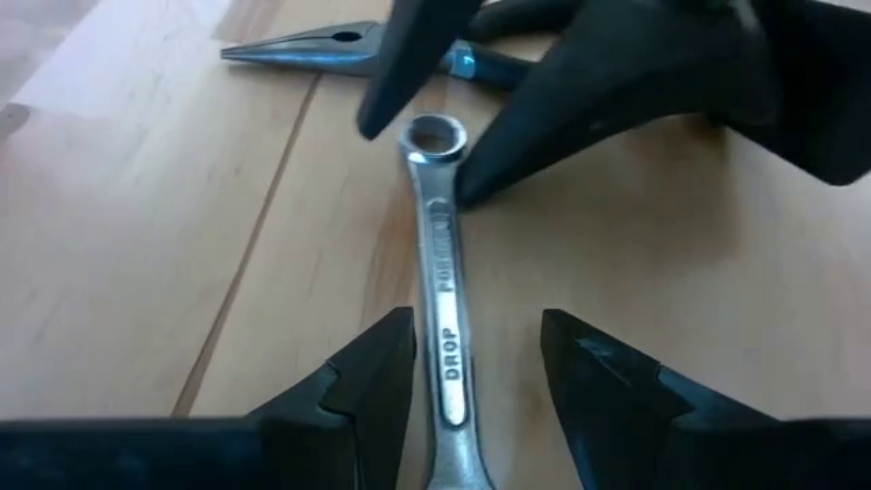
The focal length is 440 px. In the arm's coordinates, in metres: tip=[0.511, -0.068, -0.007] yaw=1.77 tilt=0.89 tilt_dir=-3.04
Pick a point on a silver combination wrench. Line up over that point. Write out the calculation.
Silver combination wrench: pixel (445, 306)
Where the gripper would land: (480, 326)
Offset right in the image: about -0.010 m
Offset up in the image: about 0.000 m
Image right, in the arm's axes = (cos(yaw), sin(yaw)) = (cos(1.77), sin(1.77)) = (-0.198, 0.980)
Image up, in the arm's axes = (-sin(yaw), cos(yaw)) = (-0.980, -0.198)
Move = offset right * image right + offset up * image up = -0.010 * (-0.198, 0.980) + 0.000 * (-0.980, -0.198) = (0.002, -0.010) m
Goal = tip + move = (0.511, -0.068) + (0.002, -0.010) = (0.513, -0.078) m
Length of the move = sqrt(0.002^2 + (-0.010)^2) = 0.010 m
Already lined up (within 0.02 m)? 0.010 < 0.02, so yes
